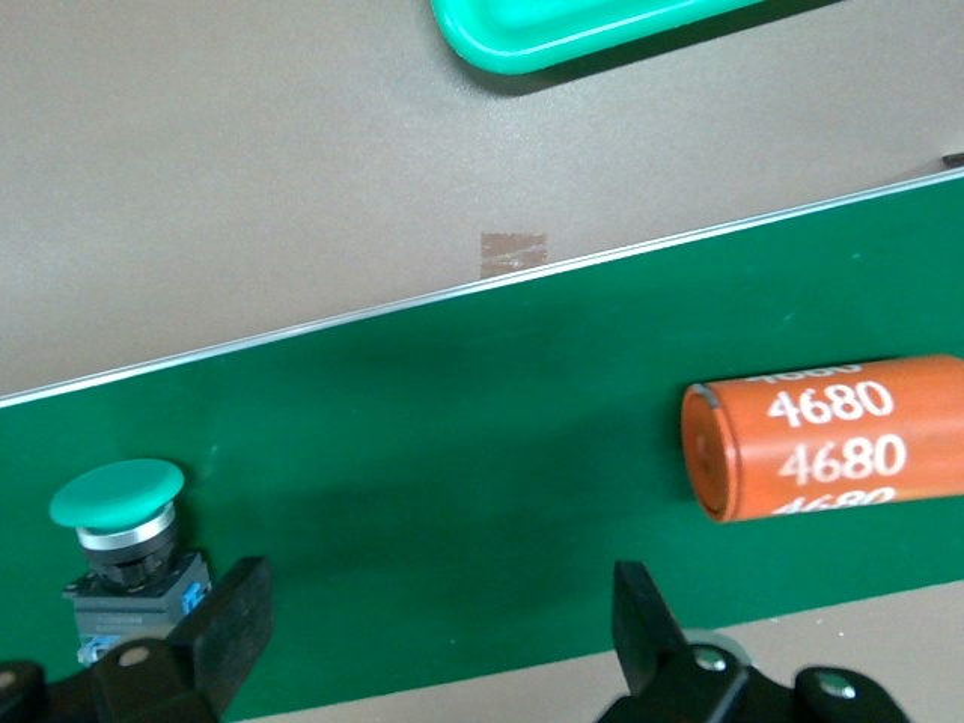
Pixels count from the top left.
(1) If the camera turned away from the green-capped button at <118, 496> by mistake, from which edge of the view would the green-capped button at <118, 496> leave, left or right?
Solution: left
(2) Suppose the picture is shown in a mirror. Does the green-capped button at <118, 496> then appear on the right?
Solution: yes
